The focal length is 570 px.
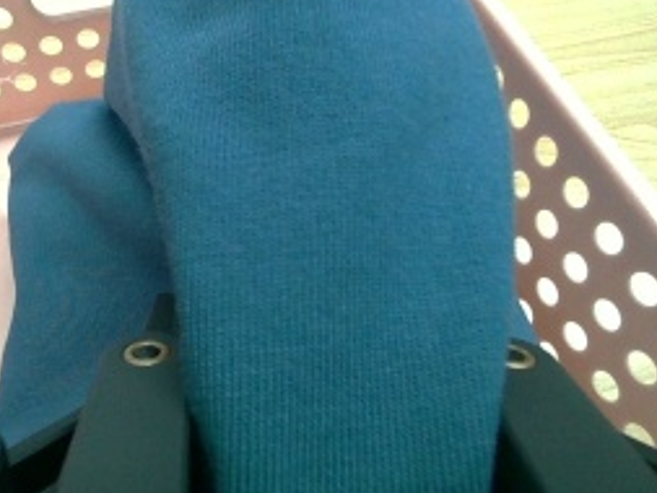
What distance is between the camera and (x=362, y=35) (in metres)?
0.071

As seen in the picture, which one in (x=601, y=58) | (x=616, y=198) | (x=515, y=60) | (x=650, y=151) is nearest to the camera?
(x=616, y=198)

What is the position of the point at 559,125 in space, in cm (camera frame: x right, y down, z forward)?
(6.3, -3.3, 16.5)

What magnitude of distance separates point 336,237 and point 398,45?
0.026 metres

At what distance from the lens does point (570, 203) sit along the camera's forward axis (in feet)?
0.547

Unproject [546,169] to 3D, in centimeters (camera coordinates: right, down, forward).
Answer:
(6.2, -2.2, 17.2)

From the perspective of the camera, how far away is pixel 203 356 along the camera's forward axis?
0.216 feet

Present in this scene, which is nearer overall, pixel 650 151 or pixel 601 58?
pixel 650 151

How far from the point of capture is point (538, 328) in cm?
19.0

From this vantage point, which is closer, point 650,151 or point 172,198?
point 172,198

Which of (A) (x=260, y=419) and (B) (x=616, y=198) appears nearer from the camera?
(A) (x=260, y=419)

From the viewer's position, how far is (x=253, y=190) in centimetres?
6.8

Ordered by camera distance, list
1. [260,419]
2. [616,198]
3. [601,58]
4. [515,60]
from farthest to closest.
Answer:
[601,58] > [515,60] > [616,198] > [260,419]

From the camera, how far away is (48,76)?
0.727ft

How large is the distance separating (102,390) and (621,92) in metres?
0.297

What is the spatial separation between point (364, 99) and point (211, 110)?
19mm

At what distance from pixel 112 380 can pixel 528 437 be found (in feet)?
0.165

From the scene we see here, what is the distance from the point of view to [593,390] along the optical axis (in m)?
0.175

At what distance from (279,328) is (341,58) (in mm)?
34

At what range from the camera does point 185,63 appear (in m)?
0.073

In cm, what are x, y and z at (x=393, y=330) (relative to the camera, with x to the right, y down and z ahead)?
(0.7, 1.0, 6.7)

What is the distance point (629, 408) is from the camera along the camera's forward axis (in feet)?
0.537

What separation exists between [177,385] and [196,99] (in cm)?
3.7
